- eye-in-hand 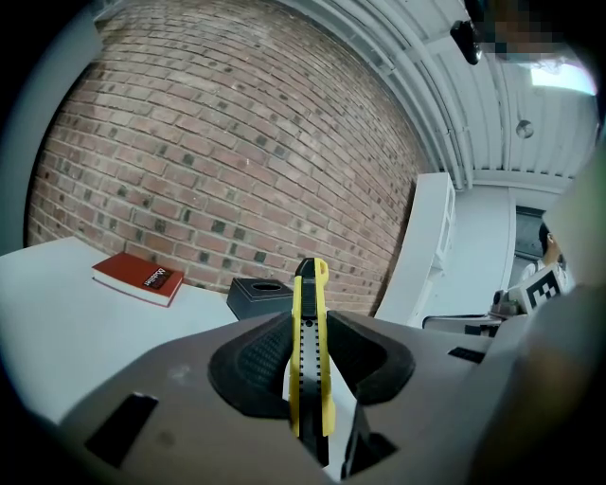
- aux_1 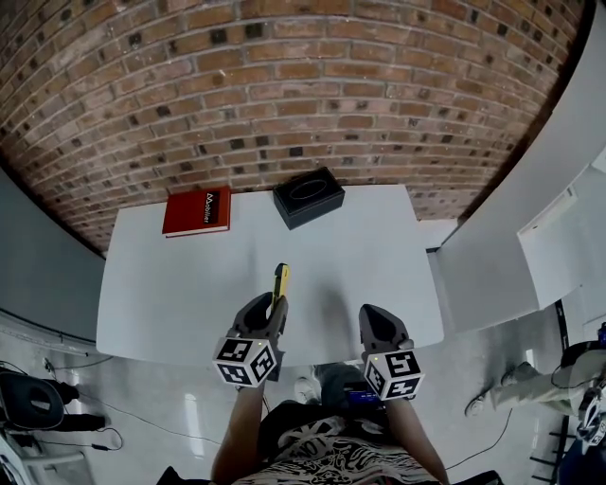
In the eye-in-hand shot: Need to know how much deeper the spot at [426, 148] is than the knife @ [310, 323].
Around 105.4 centimetres
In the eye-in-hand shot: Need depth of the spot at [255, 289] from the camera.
Around 40.2 centimetres
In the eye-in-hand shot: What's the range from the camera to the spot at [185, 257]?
Around 39.6 centimetres
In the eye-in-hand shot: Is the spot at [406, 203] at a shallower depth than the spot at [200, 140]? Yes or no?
No
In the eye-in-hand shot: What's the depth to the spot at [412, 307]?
Around 74.3 centimetres
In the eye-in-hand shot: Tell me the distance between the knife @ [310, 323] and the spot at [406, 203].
Around 128.4 centimetres
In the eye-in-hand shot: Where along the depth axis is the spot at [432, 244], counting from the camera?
Around 76.4 centimetres
